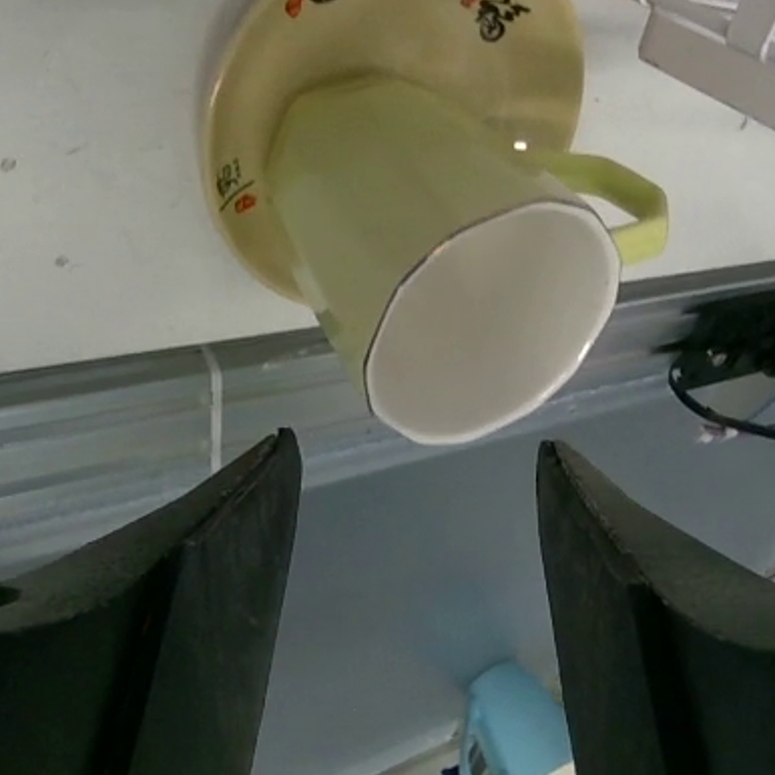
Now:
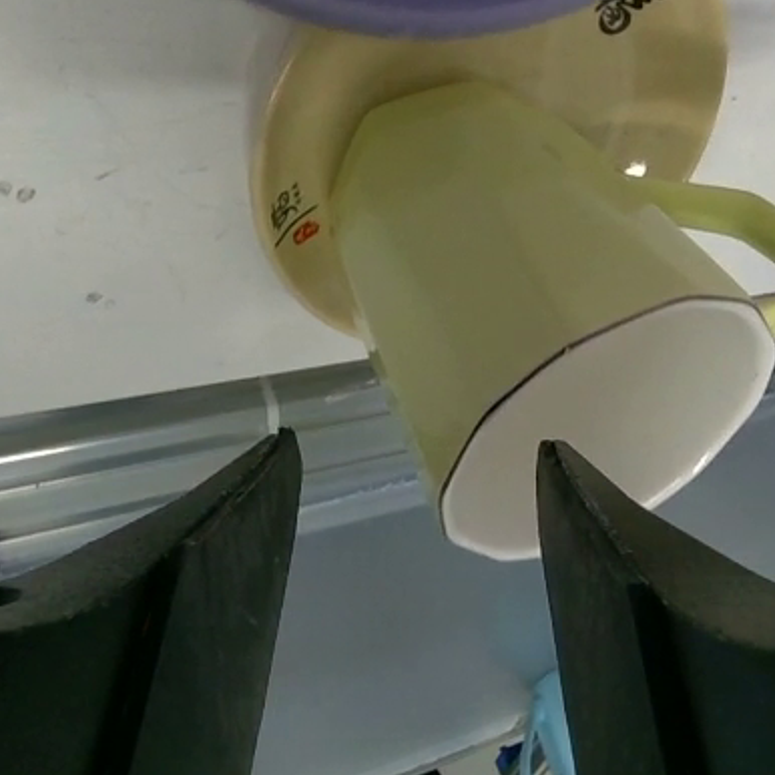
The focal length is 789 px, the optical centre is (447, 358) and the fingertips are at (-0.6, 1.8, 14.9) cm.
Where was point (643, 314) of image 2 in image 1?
[505, 212]
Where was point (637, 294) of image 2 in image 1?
[504, 200]
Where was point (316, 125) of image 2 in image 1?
[253, 109]
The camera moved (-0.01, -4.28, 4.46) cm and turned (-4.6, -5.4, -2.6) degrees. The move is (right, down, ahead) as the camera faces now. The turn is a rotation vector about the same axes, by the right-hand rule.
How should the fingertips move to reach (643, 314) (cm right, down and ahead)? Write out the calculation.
Same point in image 1: (505, 212)
Lens distortion: small
With the camera's turn undone = (505, 212) rotated by (4.6, 5.4, 2.6) degrees = (591, 148)
Disparity in y = 148 − 314 = -166 px
Pixels from centre = 148 − 358 = -210 px
Depth = (focal length × move down − pixels from centre × move ahead) ÷ disparity = (789 × (-4.28) − (-210) × 4.46) ÷ (-166) = (-3376.92 − (-936.6)) ÷ (-166) = -2440.32 ÷ (-166) = 14.7 cm
Right of the camera = (x − centre x) × depth ÷ focal length = (643 − 447) × 14.7 ÷ 789 = 3.7 cm
Down from the camera = (y − centre y) × depth ÷ focal length = (314 − 358) × 14.7 ÷ 789 = -0.8 cm
Offset = (right, down, depth) − fingertips = (3.7, -0.8, 14.7) − (-0.6, 1.8, 14.9) = (4.3, -2.6, -0.2) cm
If I closed now, would that point be between the fingertips? no
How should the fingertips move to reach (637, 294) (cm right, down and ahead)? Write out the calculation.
Same point in image 1: (504, 200)
Lens distortion: small
With the camera's turn undone = (504, 200) rotated by (4.6, 5.4, 2.6) degrees = (590, 135)
Disparity in y = 135 − 294 = -159 px
Pixels from centre = 135 − 358 = -223 px
Depth = (focal length × move down − pixels from centre × move ahead) ÷ disparity = (789 × (-4.28) − (-223) × 4.46) ÷ (-159) = (-3376.92 − (-994.58)) ÷ (-159) = -2382.34 ÷ (-159) = 15.0 cm
Right of the camera = (x − centre x) × depth ÷ focal length = (637 − 447) × 15.0 ÷ 789 = 3.6 cm
Down from the camera = (y − centre y) × depth ÷ focal length = (294 − 358) × 15.0 ÷ 789 = -1.2 cm
Offset = (right, down, depth) − fingertips = (3.6, -1.2, 15.0) − (-0.6, 1.8, 14.9) = (4.2, -3.0, 0.1) cm
If I closed now, would that point be between the fingertips? no
